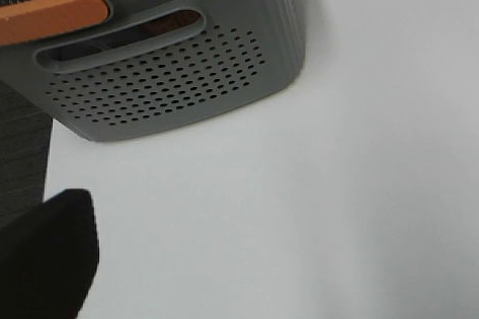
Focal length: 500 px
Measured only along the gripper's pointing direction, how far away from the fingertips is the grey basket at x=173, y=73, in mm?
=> around 272mm
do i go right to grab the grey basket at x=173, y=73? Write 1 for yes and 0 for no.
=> 0
